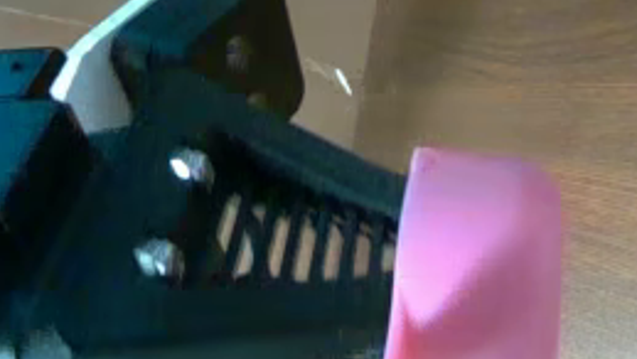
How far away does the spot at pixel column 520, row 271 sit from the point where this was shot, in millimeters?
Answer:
110 millimeters
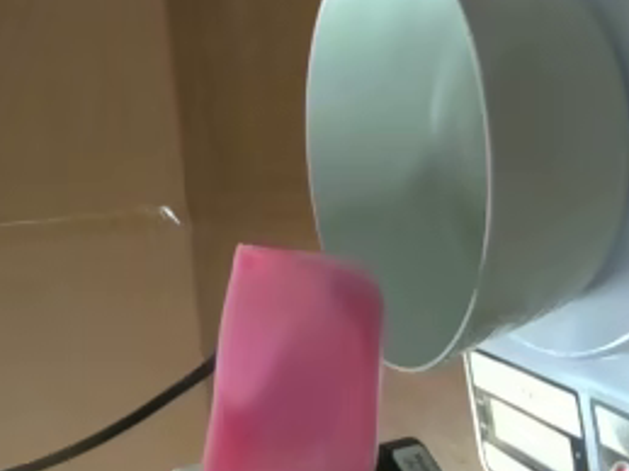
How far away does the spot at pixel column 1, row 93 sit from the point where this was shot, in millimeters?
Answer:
924 millimeters
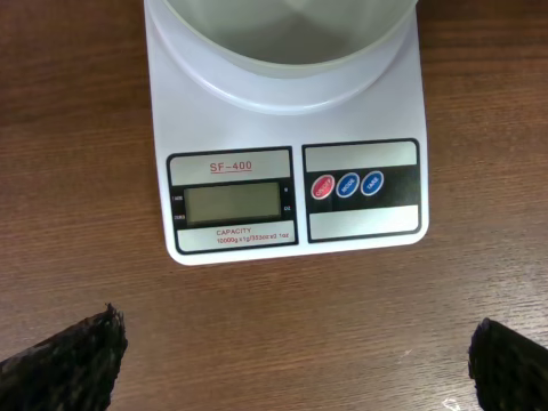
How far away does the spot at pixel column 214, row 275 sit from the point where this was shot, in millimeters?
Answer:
226 millimeters
